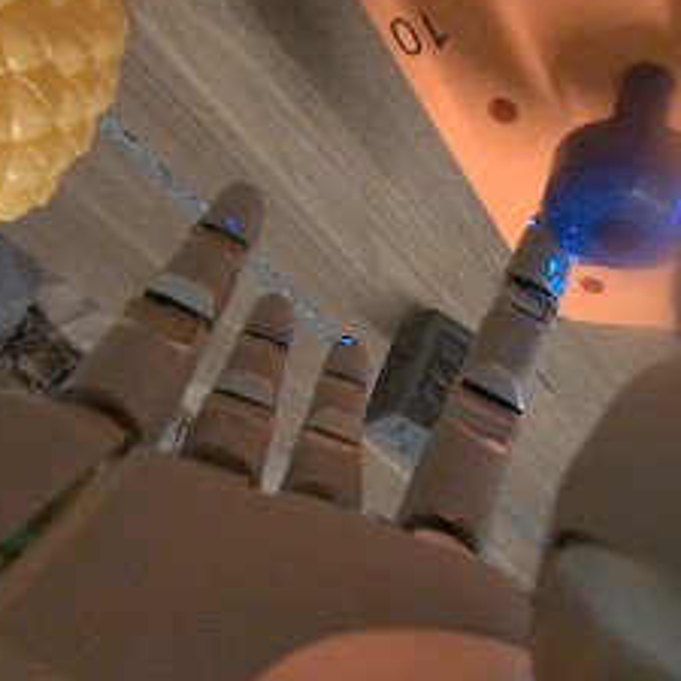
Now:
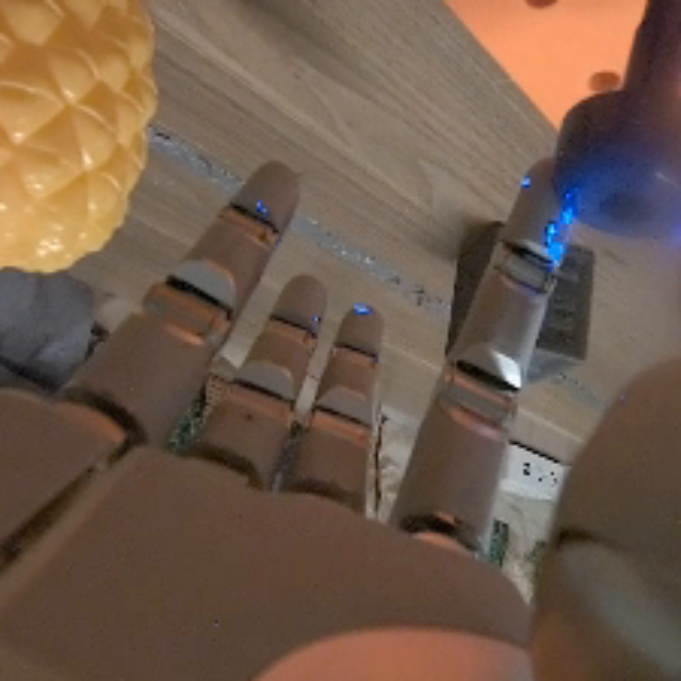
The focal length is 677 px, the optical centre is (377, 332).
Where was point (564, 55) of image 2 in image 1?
[515, 168]
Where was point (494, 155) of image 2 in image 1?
[438, 245]
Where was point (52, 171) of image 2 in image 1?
out of view
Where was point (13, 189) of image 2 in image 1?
out of view
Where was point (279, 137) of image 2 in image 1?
[240, 168]
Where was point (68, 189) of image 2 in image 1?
out of view
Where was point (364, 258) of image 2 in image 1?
[307, 313]
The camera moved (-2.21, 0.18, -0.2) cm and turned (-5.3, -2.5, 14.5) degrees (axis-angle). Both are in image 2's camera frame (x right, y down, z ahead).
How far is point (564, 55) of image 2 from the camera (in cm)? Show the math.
Match in image 1: (515, 168)
Lens distortion: small, but non-square pixels can throw off triangulation
Depth ~ 20.1 cm
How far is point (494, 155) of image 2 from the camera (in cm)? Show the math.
Match in image 1: (438, 245)
Lens distortion: small, but non-square pixels can throw off triangulation
Depth ~ 27.4 cm
